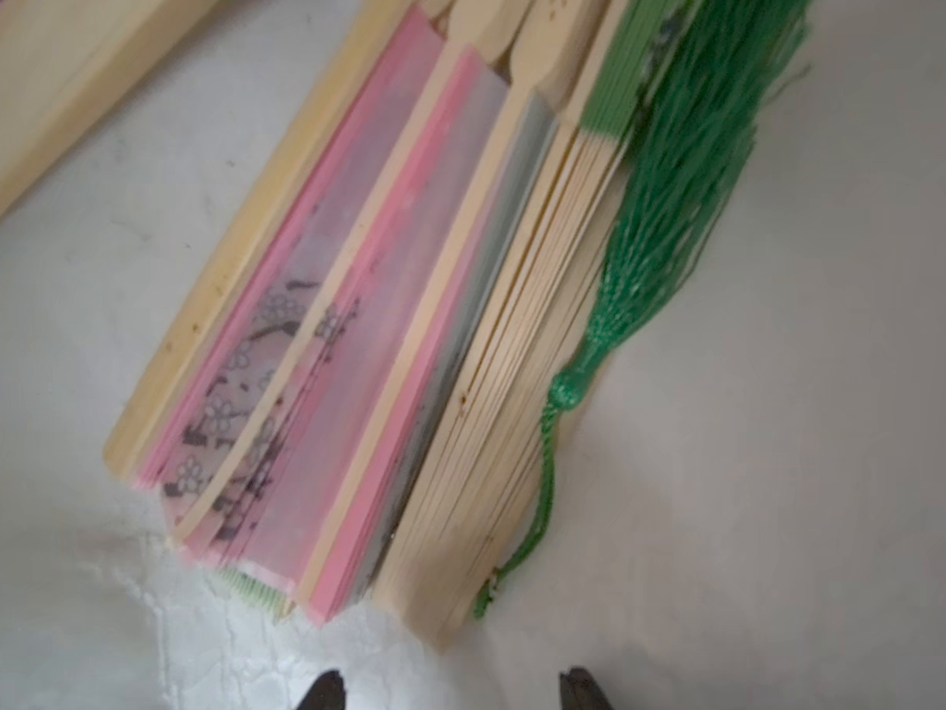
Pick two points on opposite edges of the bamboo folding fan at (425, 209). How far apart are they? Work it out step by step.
Actual size ≈ 8.0 cm
Opposite edges: (288, 132), (638, 328)
Apparent size = √((638 - 288)² + (328 - 132)²) = 401 px
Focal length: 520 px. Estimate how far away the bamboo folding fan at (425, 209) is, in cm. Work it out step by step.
Distance = focal length · actual size / apparent size = 520 · 8.0 / 401 = 10.4 cm
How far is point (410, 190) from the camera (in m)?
0.102
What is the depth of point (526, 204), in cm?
10.4
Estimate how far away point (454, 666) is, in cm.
12.5
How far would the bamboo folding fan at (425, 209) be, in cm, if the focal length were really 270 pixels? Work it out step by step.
Distance = focal length · actual size / apparent size = 270 · 8.0 / 401 = 5.4 cm
